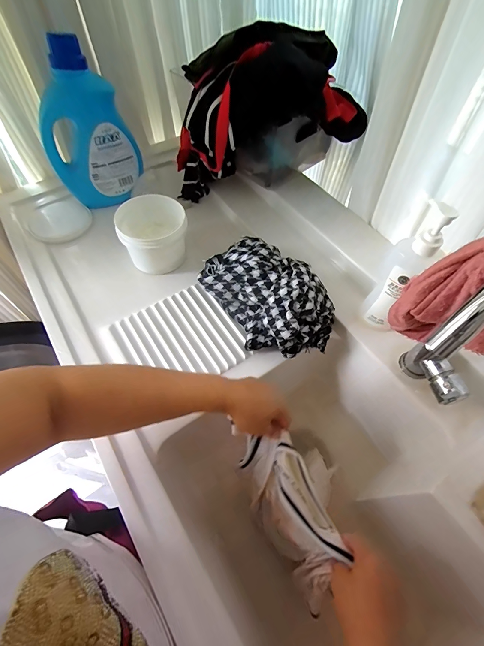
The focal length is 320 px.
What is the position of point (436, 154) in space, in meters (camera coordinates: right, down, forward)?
(0.275, -0.238, 0.443)

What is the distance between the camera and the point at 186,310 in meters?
0.617

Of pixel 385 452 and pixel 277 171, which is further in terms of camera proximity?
pixel 277 171

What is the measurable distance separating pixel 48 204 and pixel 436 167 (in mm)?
801

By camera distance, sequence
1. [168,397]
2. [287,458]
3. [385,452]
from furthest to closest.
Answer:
[385,452], [287,458], [168,397]

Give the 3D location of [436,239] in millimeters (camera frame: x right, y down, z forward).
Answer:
(244, -105, 394)

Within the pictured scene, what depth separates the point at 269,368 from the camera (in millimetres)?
531

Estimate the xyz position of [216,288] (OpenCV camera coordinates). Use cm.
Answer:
(-4.3, -5.9, 54.8)

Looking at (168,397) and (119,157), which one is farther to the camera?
(119,157)

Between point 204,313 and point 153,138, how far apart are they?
0.528 metres

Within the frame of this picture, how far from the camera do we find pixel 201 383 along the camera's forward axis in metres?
0.370

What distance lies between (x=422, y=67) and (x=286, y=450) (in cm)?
53.8

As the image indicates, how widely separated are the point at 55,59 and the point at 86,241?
1.070ft

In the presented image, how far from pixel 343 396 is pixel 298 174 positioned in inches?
19.35

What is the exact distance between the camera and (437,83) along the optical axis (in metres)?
0.395

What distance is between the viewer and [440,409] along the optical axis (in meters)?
0.471

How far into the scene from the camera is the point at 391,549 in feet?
1.664

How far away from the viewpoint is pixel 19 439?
0.306 m

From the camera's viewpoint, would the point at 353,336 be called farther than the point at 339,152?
No

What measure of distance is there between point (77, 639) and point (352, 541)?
298 millimetres

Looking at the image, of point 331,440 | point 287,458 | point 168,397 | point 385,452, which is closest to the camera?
point 168,397

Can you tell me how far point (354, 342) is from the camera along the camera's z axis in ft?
1.783

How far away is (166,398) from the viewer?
362 mm
